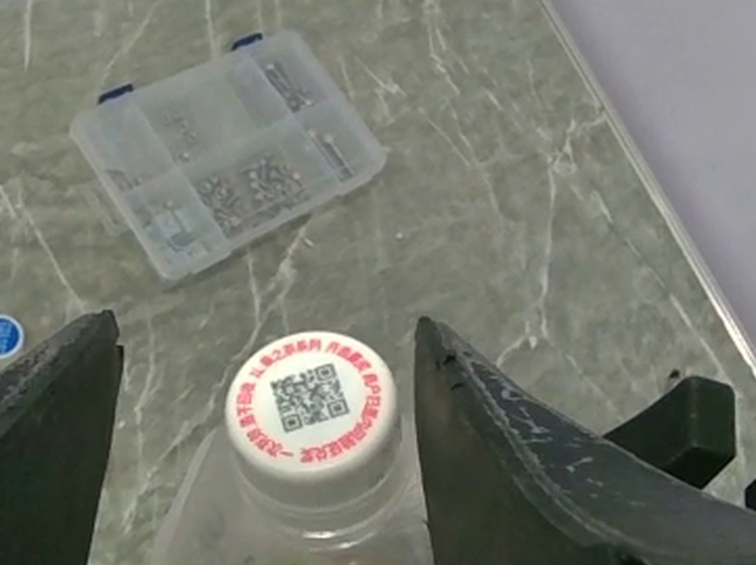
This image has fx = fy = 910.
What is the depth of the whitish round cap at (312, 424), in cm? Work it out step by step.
Real size: about 2.9 cm
Endpoints: (312, 333), (312, 507)
Apparent size = 507 - 333 = 174 px
Distance from the camera = focal length * real size / apparent size = 910 * 2.9 / 174 = 15.2 cm
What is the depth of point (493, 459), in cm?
8.8
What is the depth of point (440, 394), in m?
0.12
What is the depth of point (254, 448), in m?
0.15
